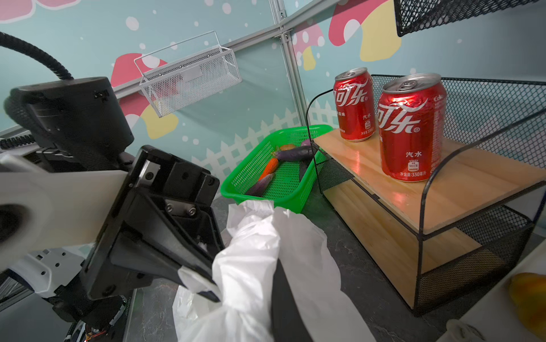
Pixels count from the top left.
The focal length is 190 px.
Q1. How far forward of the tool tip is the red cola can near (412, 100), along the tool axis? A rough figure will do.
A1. 14 centimeters

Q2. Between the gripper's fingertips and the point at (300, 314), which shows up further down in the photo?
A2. the point at (300, 314)

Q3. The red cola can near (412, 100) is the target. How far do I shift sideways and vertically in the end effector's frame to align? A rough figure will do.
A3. 15 centimeters to the right and 5 centimeters up

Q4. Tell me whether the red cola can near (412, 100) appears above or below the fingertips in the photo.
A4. above

